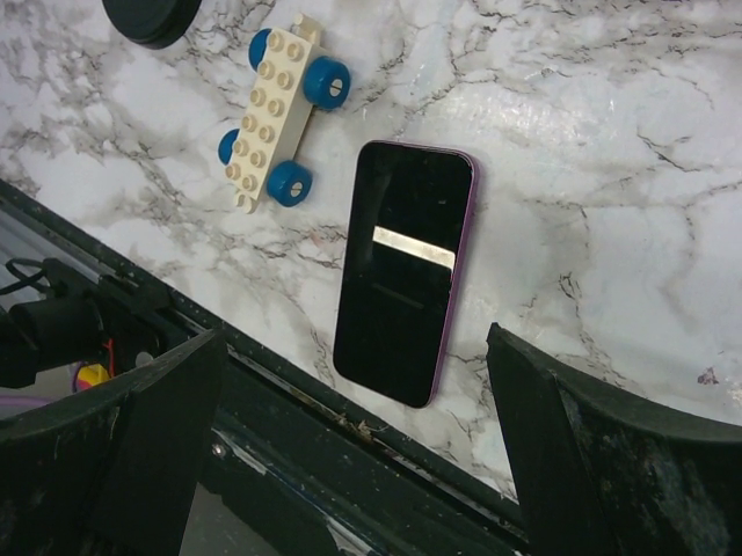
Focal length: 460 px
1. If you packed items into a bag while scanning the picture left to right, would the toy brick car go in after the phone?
no
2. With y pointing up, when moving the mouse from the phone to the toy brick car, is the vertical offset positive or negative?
positive
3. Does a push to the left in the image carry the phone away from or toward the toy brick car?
toward
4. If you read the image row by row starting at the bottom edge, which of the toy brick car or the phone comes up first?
the phone
